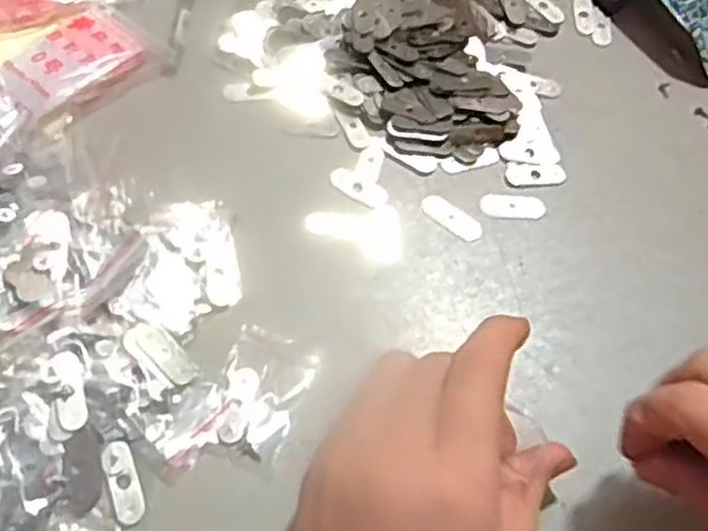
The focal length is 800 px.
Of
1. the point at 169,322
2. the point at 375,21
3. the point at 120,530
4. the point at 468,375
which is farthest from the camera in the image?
the point at 375,21

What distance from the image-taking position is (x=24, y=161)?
0.40 metres

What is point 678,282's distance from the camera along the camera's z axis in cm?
41.6

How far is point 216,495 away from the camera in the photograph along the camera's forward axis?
1.148 ft

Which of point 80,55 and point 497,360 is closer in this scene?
point 497,360

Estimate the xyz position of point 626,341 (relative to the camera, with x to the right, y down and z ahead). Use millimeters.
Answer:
(130, 34, 399)

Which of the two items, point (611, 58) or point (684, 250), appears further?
point (611, 58)

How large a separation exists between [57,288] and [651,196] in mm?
307

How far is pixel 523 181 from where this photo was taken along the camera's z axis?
0.44 meters

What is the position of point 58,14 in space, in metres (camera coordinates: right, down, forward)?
(-0.175, -0.149, 0.456)

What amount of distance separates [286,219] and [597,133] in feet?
0.61

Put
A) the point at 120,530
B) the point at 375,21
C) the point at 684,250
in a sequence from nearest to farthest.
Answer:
the point at 120,530 → the point at 684,250 → the point at 375,21

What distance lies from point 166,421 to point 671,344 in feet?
0.78

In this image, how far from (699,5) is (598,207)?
16.5 centimetres

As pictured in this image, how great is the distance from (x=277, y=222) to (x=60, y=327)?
11.5 centimetres

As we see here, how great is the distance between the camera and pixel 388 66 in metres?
0.46

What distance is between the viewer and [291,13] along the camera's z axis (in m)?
0.47

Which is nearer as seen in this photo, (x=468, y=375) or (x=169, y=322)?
(x=468, y=375)

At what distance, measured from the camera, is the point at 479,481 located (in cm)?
27.9

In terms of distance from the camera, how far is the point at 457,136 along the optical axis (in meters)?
0.44

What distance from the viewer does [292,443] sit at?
0.36 meters

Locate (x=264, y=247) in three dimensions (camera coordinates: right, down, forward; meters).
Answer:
(-0.045, -0.010, 0.404)

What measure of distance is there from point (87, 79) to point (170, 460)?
20.7 centimetres
